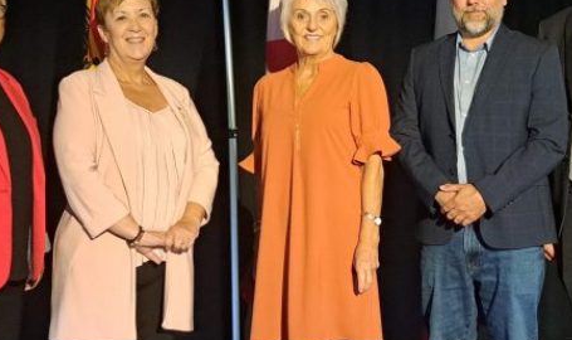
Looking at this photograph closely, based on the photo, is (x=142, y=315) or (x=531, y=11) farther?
(x=531, y=11)

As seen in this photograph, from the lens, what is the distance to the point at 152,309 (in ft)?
8.00

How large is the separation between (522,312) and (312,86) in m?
0.89

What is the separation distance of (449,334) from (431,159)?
1.69ft

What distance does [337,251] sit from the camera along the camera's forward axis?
2.51 metres

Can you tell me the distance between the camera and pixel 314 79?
8.42ft

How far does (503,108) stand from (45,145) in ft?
9.46

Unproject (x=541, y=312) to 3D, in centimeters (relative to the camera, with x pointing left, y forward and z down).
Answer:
(-149, 501, 83)

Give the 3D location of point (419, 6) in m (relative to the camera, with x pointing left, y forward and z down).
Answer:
(-0.78, 4.89, -0.95)

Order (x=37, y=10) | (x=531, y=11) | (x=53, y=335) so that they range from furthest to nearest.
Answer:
(x=531, y=11) → (x=37, y=10) → (x=53, y=335)

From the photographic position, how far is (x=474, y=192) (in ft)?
7.82

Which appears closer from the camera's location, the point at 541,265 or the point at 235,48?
the point at 541,265

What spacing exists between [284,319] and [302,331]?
0.30 ft

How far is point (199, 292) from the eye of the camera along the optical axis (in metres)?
4.56

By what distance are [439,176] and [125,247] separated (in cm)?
92

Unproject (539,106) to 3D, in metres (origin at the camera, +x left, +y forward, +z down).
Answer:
(-0.73, 2.44, -0.18)

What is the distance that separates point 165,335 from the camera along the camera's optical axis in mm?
2486

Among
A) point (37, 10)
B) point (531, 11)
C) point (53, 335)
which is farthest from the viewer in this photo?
point (531, 11)

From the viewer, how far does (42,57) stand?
4.30 metres

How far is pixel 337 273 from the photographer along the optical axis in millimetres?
2507

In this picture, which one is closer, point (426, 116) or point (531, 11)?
point (426, 116)

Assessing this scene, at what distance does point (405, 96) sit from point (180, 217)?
2.60ft

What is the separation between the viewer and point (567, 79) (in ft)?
8.97
